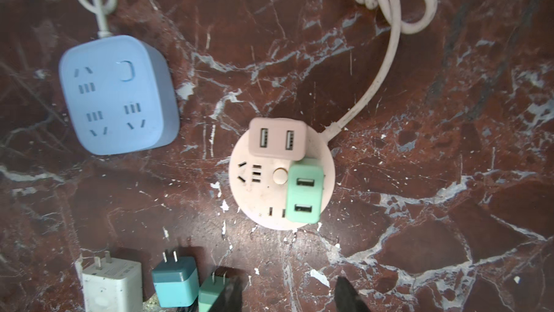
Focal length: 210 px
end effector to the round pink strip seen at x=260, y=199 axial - 104 mm.
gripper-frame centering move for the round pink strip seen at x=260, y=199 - 23 mm left, 27 mm down.
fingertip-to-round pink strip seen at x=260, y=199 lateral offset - 23 mm left.
